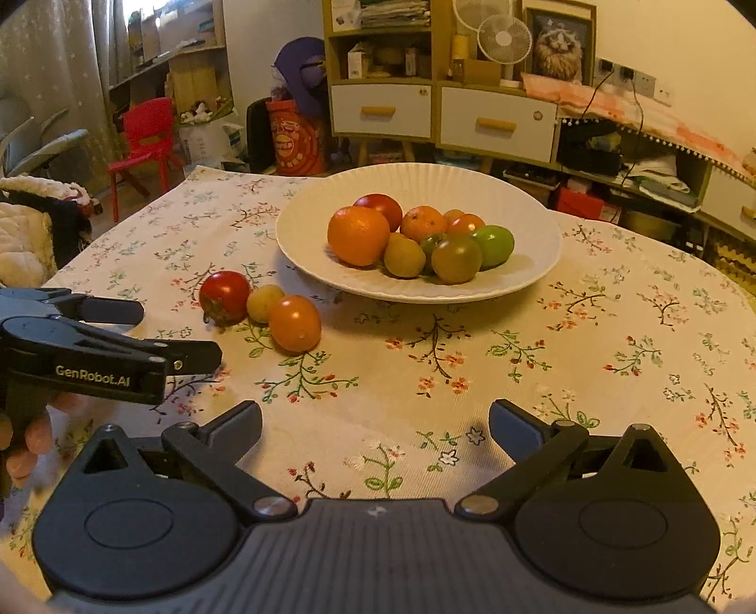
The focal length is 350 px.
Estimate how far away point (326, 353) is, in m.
0.20
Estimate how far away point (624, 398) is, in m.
0.16
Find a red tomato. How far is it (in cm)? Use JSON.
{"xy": [225, 295], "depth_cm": 20.7}
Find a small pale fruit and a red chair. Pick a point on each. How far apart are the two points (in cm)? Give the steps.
Small pale fruit: at (265, 303), depth ≈ 21.0 cm
Red chair: at (147, 137), depth ≈ 123.0 cm
Offset across the image ≈ 132.3 cm
Depth offset = 123.0 - 21.0 = 102.0 cm
Straight-line distance = √(offset across the image² + depth offset²) = √(132.3² + 102.0²) = 167.1 cm
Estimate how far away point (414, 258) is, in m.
0.21
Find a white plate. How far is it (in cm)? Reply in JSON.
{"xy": [529, 279], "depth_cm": 17.8}
